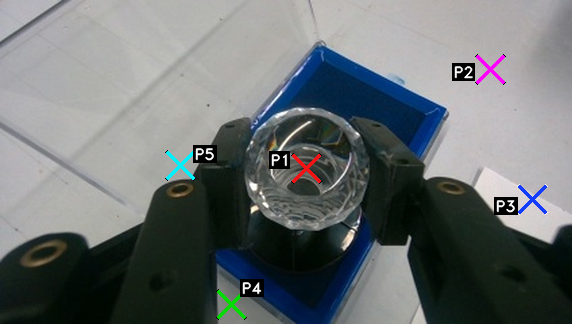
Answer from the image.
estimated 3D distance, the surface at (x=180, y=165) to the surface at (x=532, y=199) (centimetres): 19
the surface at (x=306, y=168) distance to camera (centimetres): 10
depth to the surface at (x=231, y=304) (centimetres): 13
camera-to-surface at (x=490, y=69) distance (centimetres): 19
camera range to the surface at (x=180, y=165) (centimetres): 16
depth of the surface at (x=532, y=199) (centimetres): 16
